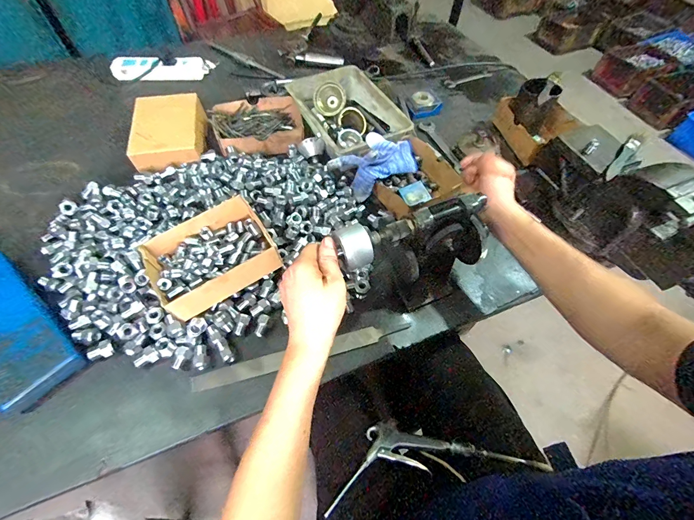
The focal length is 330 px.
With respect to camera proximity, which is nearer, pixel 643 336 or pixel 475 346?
pixel 643 336

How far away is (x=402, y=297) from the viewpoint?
0.50 metres

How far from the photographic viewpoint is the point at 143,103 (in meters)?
0.65

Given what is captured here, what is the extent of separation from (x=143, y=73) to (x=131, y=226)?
507mm

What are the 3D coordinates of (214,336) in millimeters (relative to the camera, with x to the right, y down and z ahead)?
(-179, 103, 448)

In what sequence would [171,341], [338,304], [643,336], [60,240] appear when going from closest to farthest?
1. [338,304]
2. [643,336]
3. [171,341]
4. [60,240]

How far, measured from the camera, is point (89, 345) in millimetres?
440

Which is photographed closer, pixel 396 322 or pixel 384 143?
pixel 396 322

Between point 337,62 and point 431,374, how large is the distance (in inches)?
31.09

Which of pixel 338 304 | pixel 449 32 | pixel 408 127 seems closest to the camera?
pixel 338 304

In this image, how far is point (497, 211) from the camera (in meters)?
0.45

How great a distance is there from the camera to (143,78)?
80.5 centimetres

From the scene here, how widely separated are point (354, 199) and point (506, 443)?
0.46 metres

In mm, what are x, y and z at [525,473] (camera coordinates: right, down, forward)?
(256, 306, 474)

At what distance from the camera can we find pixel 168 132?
609 millimetres

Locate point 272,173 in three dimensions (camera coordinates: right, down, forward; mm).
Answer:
(-135, -156, 600)

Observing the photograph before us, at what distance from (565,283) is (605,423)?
0.86m

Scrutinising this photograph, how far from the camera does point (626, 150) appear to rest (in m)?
0.54

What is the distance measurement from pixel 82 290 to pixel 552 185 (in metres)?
0.79

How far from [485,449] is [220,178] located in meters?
0.62

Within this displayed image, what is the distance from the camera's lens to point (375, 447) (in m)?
0.53

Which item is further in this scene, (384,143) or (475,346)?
(475,346)

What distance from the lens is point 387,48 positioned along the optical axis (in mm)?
899
